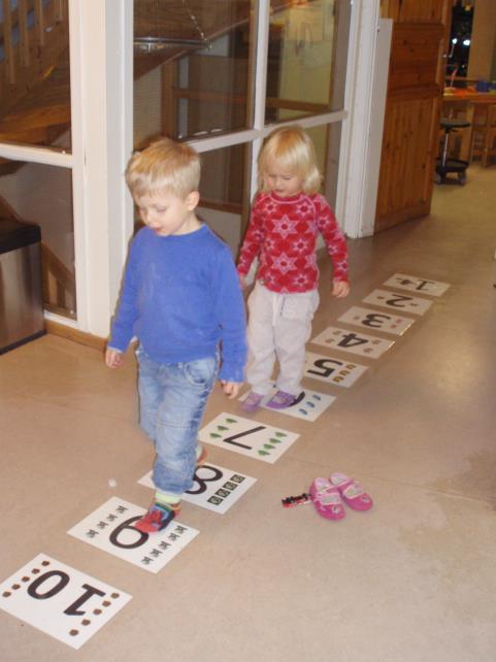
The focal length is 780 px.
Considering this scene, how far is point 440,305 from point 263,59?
5.31ft

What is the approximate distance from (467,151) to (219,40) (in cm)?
534

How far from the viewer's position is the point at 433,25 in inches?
220

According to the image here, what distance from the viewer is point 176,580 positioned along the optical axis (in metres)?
2.14

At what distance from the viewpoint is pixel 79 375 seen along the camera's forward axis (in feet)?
10.8

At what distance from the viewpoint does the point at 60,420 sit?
2.93 meters

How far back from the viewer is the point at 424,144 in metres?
6.00

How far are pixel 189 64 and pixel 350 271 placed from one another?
1670 mm

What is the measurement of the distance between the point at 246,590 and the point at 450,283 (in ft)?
9.82

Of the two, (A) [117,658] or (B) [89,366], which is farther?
(B) [89,366]

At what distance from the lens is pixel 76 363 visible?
11.2 ft

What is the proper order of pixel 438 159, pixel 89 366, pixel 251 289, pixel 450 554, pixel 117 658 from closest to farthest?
1. pixel 117 658
2. pixel 450 554
3. pixel 89 366
4. pixel 251 289
5. pixel 438 159

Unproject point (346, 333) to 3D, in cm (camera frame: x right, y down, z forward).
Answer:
(49, 1, 387)

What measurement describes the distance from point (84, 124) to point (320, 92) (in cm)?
200

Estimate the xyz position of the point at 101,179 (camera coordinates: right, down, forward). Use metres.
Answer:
(-0.61, -0.63, 3.24)

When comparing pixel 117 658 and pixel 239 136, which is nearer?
pixel 117 658

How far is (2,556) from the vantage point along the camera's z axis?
2198mm

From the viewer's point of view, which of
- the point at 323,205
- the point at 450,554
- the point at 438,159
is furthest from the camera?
the point at 438,159

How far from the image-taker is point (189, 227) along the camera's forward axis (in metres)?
2.12

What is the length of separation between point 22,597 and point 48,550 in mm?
201

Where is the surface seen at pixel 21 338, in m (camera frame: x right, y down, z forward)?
(-1.04, 0.04, 3.57)

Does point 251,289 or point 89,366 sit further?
point 251,289

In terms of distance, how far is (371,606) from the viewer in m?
2.08
